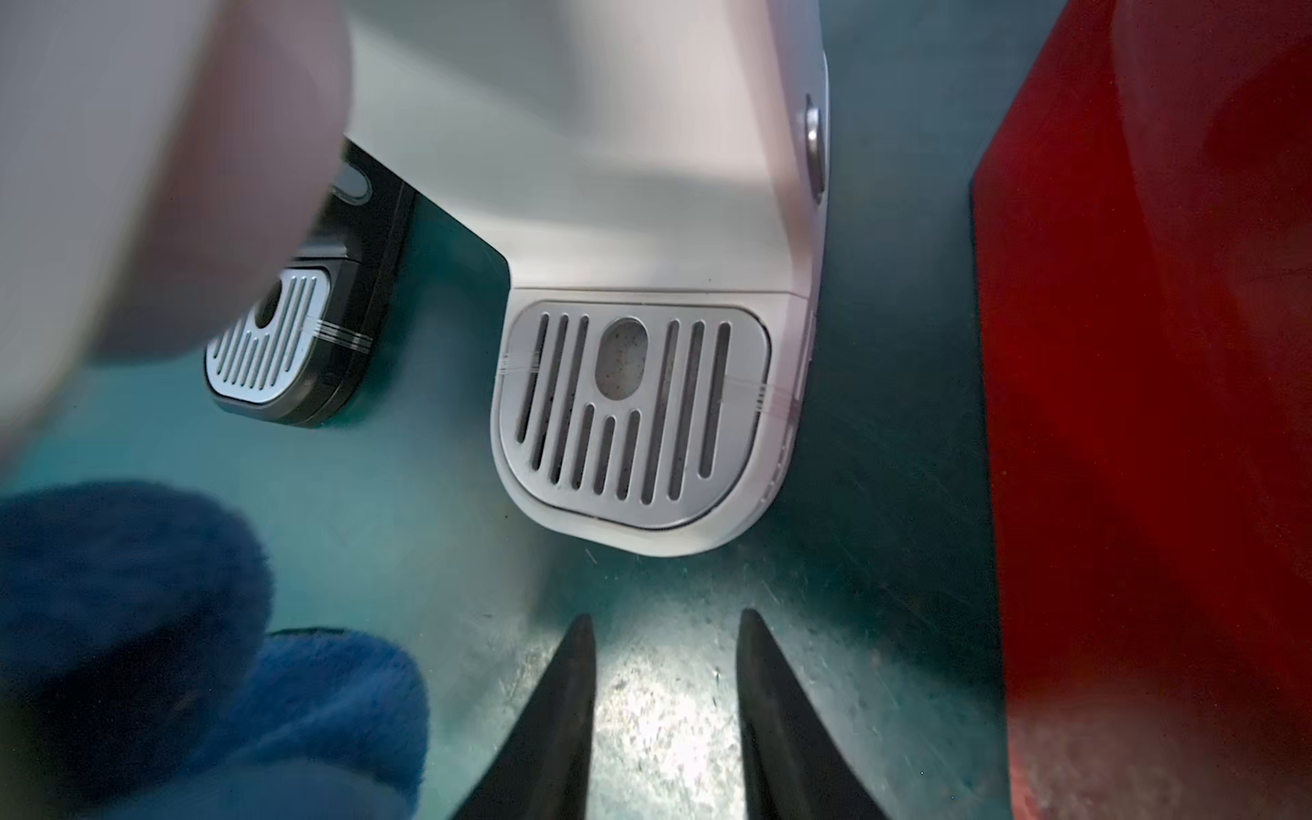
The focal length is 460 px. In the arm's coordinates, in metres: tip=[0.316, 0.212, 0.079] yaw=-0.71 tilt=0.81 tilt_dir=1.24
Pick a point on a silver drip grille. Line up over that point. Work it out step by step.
Silver drip grille: at (633, 411)
Spot straight below the gripper: (726, 616)
Gap right in the picture ≈ -0.024 m
Gap up in the picture ≈ 0.062 m
Picture right, in the arm's axes = (cos(yaw), sin(yaw)) = (cos(-0.71), sin(-0.71)) = (0.758, -0.652)
Picture up, in the arm's axes = (-sin(yaw), cos(yaw)) = (0.652, 0.758)
Move = gap right · picture right + gap up · picture up = -0.024 · (0.758, -0.652) + 0.062 · (0.652, 0.758) = (0.022, 0.063) m
Target = tip + move = (0.316, 0.212) + (0.022, 0.063) = (0.338, 0.275) m
Distance to move = √(0.022² + 0.063²) = 0.067 m
Lined up already (within 0.02 m)? 0.067 ≥ 0.02, so no
